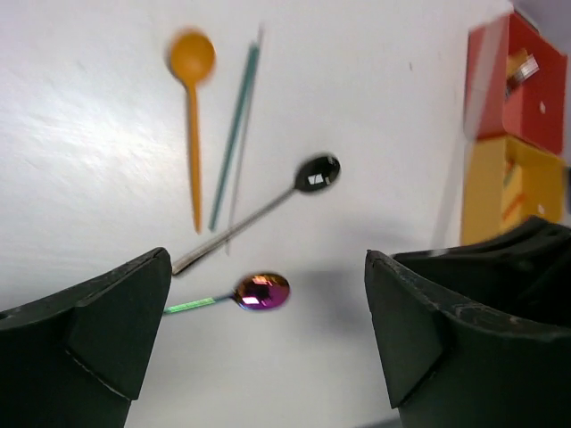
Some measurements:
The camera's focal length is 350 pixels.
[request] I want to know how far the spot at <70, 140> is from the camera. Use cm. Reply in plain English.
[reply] The spot at <70, 140> sits about 26.8 cm away.
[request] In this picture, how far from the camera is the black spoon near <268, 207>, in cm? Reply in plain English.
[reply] About 36.2 cm from the camera.
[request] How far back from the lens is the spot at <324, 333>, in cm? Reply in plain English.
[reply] Maybe 40.4 cm.
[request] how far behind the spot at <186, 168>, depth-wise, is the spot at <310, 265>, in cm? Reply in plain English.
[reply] That's about 7.5 cm.
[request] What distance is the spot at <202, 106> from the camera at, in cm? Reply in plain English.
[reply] The camera is 32.4 cm from the spot at <202, 106>.
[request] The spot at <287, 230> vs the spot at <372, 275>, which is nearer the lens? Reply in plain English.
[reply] The nearer one is the spot at <372, 275>.
